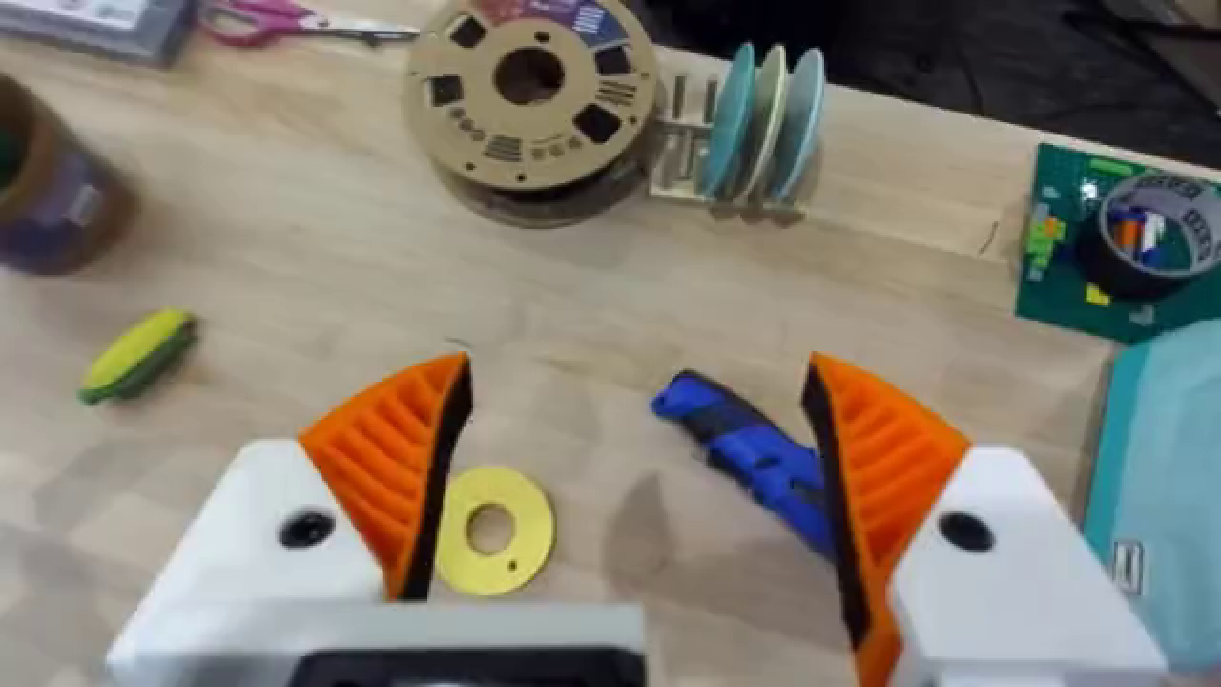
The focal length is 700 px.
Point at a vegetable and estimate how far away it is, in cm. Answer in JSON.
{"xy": [140, 357], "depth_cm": 52.4}
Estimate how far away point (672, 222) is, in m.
0.577
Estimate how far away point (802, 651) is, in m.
0.476
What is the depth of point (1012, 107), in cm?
155.0
